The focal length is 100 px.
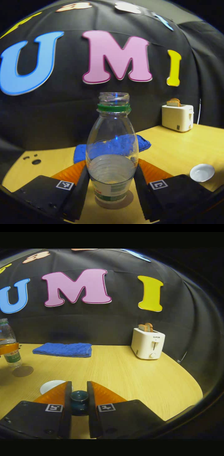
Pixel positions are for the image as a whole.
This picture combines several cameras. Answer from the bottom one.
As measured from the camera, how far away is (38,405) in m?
0.049

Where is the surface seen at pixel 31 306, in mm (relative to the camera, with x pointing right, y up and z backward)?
(-460, 278, -420)

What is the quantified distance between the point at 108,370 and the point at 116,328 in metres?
0.315

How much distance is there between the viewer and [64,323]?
525 millimetres

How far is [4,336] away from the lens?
6.82 inches

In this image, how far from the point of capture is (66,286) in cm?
41.5

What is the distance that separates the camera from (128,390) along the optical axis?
0.277 m

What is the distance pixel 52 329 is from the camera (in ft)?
1.739

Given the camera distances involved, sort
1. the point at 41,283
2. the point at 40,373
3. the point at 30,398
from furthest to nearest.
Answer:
the point at 41,283
the point at 40,373
the point at 30,398

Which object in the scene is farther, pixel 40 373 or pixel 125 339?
pixel 125 339

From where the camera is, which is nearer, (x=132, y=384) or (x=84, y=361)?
(x=132, y=384)

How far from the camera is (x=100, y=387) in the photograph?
0.389 feet

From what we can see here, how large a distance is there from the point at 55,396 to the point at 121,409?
69mm

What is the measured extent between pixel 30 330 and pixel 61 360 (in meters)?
0.373

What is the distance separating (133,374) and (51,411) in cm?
34.8

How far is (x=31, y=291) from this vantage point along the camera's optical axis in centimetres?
37.1

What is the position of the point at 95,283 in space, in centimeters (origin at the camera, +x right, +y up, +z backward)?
(-5.6, 36.4, -43.9)
